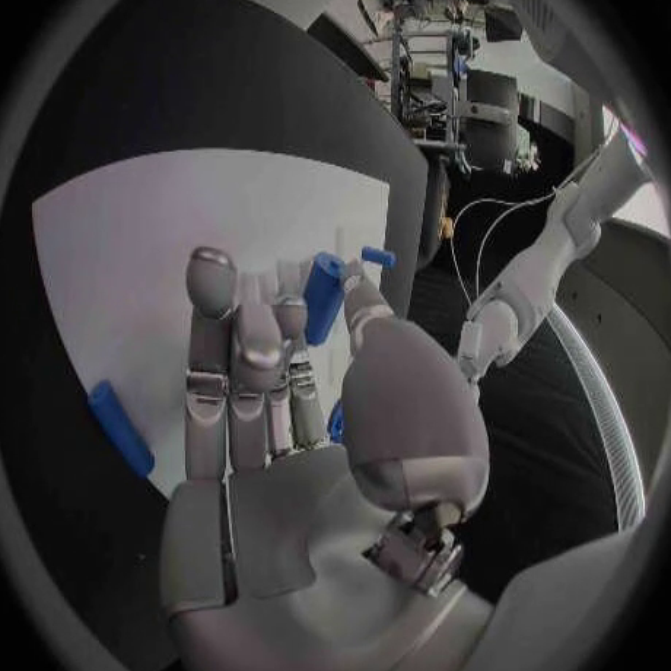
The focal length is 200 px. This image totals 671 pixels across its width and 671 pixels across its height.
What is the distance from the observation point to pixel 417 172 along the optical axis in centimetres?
43.6

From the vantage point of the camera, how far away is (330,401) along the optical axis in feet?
1.016

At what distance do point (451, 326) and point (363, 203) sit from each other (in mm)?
1829

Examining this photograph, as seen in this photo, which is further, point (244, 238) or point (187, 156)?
point (244, 238)

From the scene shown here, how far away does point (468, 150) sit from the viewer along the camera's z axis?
0.804 meters

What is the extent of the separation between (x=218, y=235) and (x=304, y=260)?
0.083 meters

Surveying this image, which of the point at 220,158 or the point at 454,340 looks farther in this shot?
the point at 454,340

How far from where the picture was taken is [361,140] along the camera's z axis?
200 mm

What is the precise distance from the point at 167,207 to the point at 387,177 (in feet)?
1.060

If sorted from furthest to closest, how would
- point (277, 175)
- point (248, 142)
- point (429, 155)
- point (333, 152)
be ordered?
1. point (429, 155)
2. point (333, 152)
3. point (277, 175)
4. point (248, 142)

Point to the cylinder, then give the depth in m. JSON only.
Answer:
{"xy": [323, 296], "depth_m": 0.163}

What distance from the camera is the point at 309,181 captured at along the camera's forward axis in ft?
0.493

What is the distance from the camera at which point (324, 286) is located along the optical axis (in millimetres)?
159

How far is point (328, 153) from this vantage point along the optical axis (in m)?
0.164

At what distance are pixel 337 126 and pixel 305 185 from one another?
7.9cm

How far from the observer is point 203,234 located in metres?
0.093

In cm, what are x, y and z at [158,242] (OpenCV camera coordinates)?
(-9.3, -3.9, 7.2)

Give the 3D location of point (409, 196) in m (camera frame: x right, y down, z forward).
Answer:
(0.180, -0.269, 0.410)
